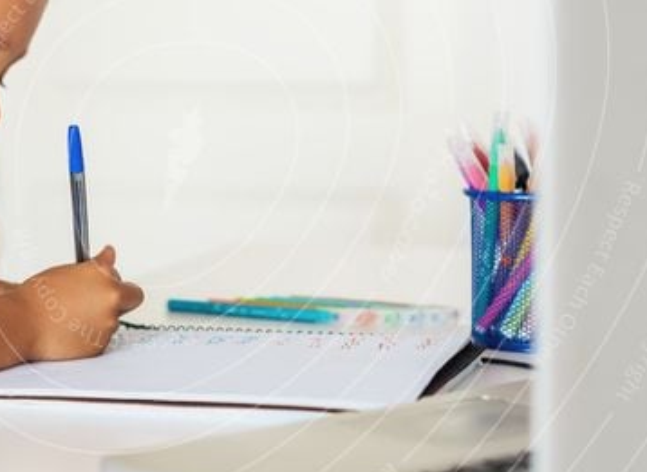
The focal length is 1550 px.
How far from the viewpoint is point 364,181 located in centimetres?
311

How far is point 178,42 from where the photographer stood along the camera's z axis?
3.29 metres

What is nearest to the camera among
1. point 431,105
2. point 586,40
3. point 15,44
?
point 586,40

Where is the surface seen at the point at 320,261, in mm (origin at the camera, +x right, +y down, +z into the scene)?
(-3, 25, 1551)

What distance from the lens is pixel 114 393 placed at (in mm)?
775

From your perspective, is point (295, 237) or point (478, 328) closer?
point (478, 328)

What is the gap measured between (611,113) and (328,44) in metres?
2.67

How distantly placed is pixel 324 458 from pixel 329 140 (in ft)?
8.58

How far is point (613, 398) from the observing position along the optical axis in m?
0.45

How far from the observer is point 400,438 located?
63 cm

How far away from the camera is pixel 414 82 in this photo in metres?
2.99

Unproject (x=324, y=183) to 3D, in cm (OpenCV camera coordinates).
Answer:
(0, -11, 322)

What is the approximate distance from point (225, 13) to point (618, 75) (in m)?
2.87

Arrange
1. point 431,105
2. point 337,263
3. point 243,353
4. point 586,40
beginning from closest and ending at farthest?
point 586,40 → point 243,353 → point 337,263 → point 431,105

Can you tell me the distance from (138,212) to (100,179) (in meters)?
0.10

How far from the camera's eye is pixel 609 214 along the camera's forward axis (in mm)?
442

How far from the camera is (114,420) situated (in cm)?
73

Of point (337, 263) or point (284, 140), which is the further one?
point (284, 140)

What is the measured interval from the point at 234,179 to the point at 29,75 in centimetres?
48

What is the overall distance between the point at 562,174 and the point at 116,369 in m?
0.47

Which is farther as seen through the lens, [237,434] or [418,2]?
[418,2]

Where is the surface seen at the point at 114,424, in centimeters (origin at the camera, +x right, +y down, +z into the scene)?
(-10, 9, 73)

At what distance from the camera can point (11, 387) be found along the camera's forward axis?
31.3 inches
